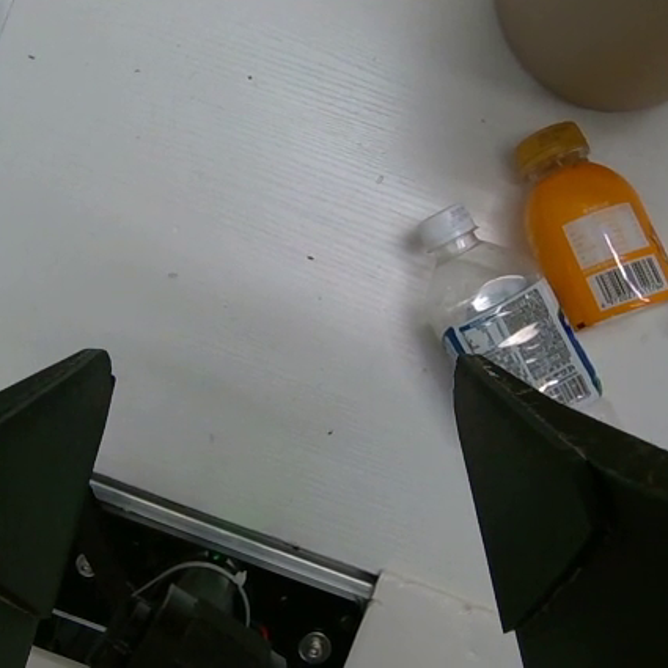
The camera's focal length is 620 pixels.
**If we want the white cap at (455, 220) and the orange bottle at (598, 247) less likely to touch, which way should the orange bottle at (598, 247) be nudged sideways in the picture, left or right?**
right

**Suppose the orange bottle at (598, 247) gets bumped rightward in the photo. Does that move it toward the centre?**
no

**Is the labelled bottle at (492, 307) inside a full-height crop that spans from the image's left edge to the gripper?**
no

